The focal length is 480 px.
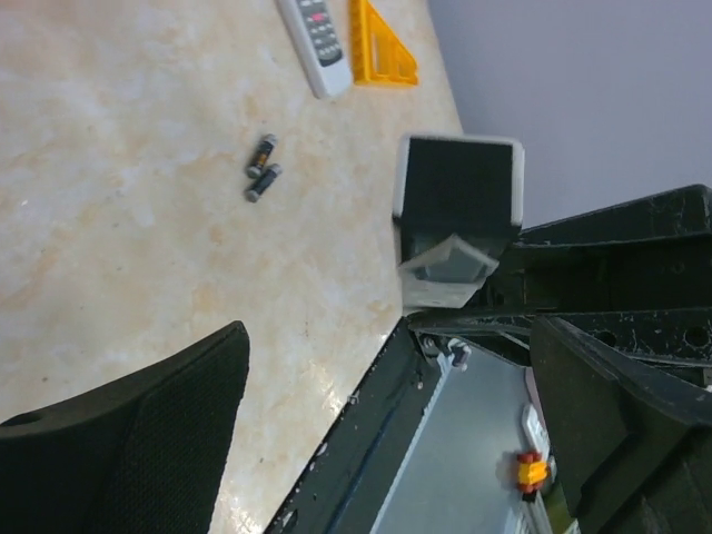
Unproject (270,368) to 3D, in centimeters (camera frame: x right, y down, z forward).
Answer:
(-6.7, 8.2, 39.3)

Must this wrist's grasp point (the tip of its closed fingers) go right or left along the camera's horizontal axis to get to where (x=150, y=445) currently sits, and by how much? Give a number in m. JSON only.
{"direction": "left", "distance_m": 0.049}

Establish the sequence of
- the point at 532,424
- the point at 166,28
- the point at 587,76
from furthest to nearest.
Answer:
1. the point at 532,424
2. the point at 587,76
3. the point at 166,28

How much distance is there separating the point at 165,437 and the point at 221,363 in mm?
30

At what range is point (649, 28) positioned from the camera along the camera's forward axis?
2.039ft

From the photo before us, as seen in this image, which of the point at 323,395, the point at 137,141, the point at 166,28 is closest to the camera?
the point at 137,141

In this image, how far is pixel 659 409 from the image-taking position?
74 millimetres

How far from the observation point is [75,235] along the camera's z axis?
0.281 m

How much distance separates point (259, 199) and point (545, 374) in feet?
1.012

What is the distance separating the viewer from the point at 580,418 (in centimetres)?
10.5

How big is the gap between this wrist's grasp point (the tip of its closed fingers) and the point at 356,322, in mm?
347

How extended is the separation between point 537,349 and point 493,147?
0.064 meters

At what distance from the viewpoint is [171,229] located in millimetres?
330

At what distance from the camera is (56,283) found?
0.271 meters

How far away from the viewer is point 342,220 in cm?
48.4

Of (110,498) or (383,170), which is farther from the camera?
(383,170)

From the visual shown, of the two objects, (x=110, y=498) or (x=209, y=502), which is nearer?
(x=110, y=498)

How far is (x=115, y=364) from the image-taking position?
0.294 metres

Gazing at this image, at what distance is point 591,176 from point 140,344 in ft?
2.374

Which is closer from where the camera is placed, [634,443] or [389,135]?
[634,443]

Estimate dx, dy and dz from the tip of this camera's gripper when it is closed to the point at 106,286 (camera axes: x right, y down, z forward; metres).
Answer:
(-0.158, -0.008, 0.144)

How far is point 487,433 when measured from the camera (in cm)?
75.3

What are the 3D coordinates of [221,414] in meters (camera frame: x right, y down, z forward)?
(-0.033, 0.037, 0.123)

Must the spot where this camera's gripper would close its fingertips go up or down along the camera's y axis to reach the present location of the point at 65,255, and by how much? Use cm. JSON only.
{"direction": "up", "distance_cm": 2.6}

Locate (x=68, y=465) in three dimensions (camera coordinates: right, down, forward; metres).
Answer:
(-0.038, 0.026, 0.067)

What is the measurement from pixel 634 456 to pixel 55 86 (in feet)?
1.051
